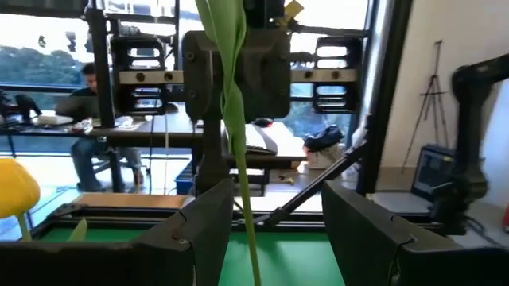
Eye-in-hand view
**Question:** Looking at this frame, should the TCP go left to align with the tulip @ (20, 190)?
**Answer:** Yes

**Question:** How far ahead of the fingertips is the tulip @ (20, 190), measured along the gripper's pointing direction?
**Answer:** 7.4 centimetres

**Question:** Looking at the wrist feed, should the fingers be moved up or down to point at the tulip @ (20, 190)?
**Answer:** Down

